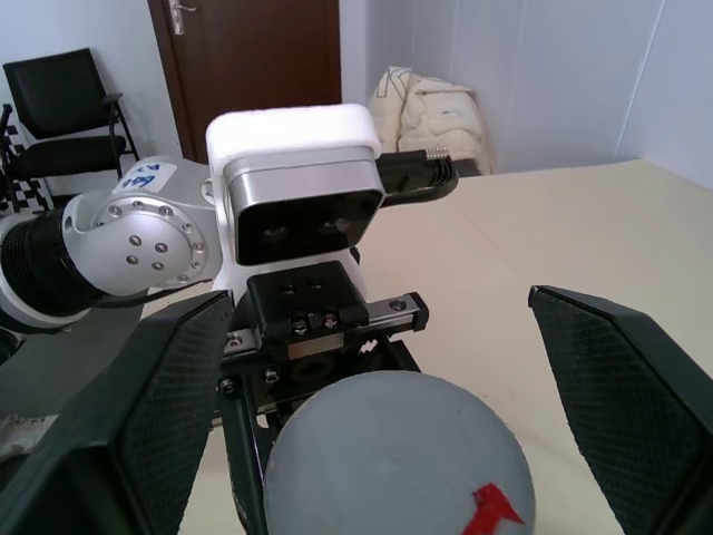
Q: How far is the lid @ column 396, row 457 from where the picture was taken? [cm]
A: Close to 8.0 cm.
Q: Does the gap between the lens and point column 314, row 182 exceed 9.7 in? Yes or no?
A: no
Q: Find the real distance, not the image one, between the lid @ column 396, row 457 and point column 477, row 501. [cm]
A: About 1.6 cm, straight-line.
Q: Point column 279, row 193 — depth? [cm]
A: Roughly 10.7 cm from the viewpoint.
